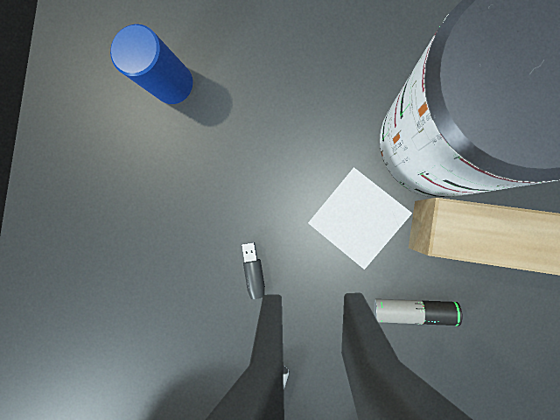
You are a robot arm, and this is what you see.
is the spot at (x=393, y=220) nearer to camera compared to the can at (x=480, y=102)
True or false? False.
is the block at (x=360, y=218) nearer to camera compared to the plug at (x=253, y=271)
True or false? True.
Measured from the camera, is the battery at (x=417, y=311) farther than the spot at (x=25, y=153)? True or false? False.
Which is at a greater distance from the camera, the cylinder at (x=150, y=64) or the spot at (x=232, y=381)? The spot at (x=232, y=381).
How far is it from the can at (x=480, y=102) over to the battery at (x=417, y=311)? About 13.6 centimetres.
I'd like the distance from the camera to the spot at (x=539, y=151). About 11.5 centimetres.
